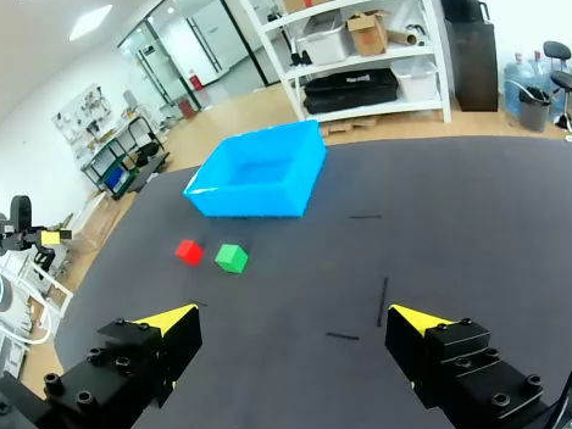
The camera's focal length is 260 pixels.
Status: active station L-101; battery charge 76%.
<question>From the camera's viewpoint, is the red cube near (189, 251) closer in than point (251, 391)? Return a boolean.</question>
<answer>False</answer>
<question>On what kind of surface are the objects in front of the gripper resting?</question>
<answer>They are resting on a dark grey tabletop.</answer>
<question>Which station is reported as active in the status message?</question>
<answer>Station L-101.</answer>
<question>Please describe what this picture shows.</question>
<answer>The picture shows a dark grey table holding a bright blue bin, a red cube and a green cube, with black and yellow gripper fingers in the foreground and a room with white shelving behind.</answer>
